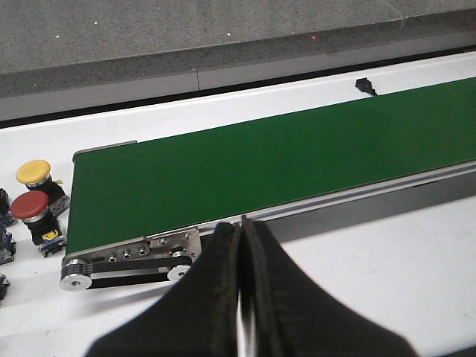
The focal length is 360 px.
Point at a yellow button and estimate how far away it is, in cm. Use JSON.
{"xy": [33, 171], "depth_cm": 43.5}
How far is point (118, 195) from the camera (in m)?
0.406
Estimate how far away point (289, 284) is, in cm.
7.9
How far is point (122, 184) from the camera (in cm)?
41.8
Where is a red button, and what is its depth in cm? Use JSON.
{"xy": [30, 204], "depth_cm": 39.5}
